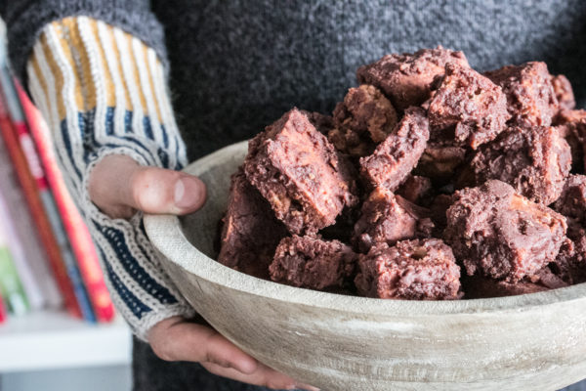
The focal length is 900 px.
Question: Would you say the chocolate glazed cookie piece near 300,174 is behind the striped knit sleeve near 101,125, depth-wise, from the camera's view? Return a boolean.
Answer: False

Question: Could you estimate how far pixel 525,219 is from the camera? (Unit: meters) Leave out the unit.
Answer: 0.387

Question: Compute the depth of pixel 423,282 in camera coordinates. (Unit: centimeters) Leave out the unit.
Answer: 36.9

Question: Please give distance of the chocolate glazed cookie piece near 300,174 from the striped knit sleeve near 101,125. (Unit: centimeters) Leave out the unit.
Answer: 16.0

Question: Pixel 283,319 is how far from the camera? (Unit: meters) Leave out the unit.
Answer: 0.361

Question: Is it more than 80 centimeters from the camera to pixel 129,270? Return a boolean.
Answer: False

